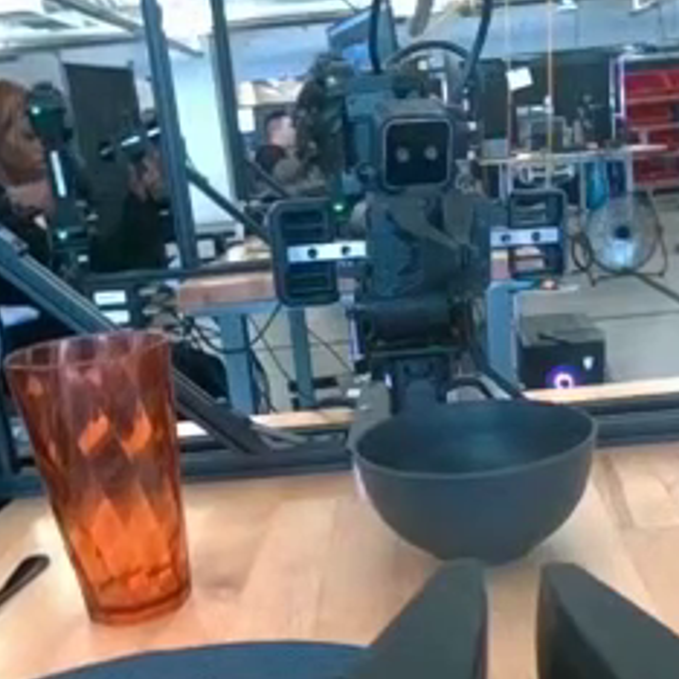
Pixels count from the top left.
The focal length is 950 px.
Should the camera pan right to bring the orange tumbler to the centre of the shot?
no
Is there more horizontal room between the orange tumbler and the left edge of the photo than between it and the right edge?
no
